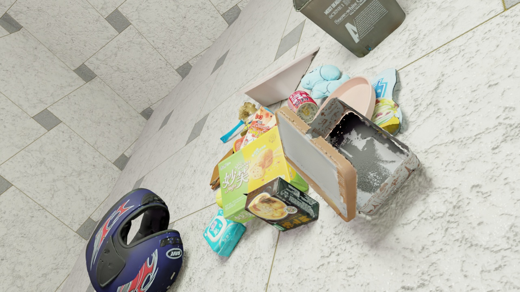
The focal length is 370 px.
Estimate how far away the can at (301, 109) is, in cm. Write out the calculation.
Opposite edges: (290, 94), (315, 116)
True span across the view: about 8.6 cm
Span in the image = sqrt((315 - 290)^2 + (116 - 94)^2) = 33 px
Distance from the camera = focal length * true span / span in the image = 370 * 8.6 / 33 = 96.4 cm
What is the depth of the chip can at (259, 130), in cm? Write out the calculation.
Opposite edges: (233, 144), (275, 116)
True span across the view: about 14.6 cm
Span in the image = sqrt((275 - 233)^2 + (144 - 116)^2) = 50 px
Distance from the camera = focal length * true span / span in the image = 370 * 14.6 / 50 = 108.0 cm
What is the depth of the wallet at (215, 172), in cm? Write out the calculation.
Opposite edges: (232, 147), (214, 190)
True span across the view: about 15.3 cm
Span in the image = sqrt((232 - 214)^2 + (190 - 147)^2) = 47 px
Distance from the camera = focal length * true span / span in the image = 370 * 15.3 / 47 = 120.4 cm
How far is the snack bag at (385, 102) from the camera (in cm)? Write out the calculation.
Opposite edges: (392, 68), (393, 135)
True span across the view: about 13.9 cm
Span in the image = sqrt((393 - 392)^2 + (135 - 68)^2) = 67 px
Distance from the camera = focal length * true span / span in the image = 370 * 13.9 / 67 = 76.8 cm
